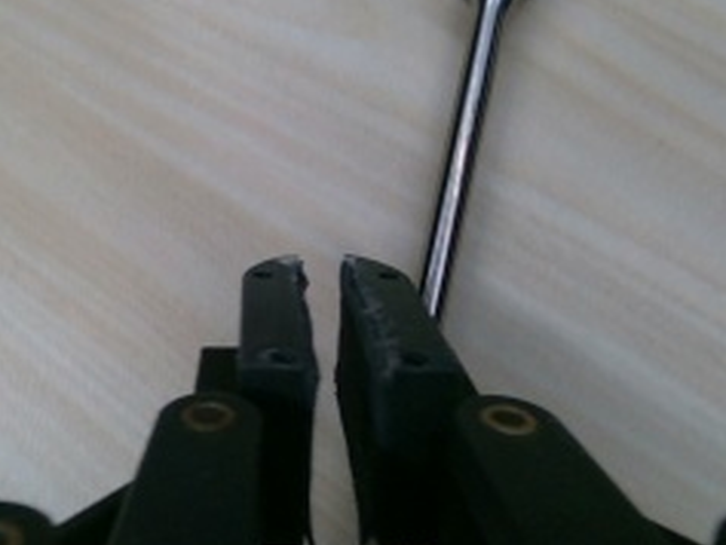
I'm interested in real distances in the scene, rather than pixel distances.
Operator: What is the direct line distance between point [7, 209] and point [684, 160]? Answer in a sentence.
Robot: The distance of point [7, 209] from point [684, 160] is about 5.7 inches.
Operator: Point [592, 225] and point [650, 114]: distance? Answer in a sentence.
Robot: Point [592, 225] and point [650, 114] sit about 1.1 inches from each other.
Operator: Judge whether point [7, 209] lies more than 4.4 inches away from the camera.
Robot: Yes
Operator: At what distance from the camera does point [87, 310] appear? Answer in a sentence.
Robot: From where the picture was taken, point [87, 310] is about 5.3 inches away.
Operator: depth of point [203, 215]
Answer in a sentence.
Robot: From the viewpoint of this photo, point [203, 215] is 5.5 inches away.
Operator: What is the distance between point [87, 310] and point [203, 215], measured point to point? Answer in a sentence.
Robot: A string stretched from point [87, 310] to point [203, 215] would measure 1.3 inches.
